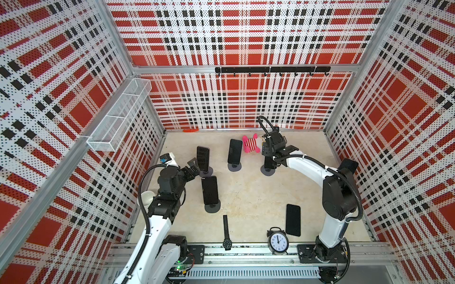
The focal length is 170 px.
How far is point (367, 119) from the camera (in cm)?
89.2
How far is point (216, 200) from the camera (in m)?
0.833
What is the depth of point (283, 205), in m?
0.892
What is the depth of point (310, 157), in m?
0.591
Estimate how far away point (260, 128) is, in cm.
129.0
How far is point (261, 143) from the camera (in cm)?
106.3
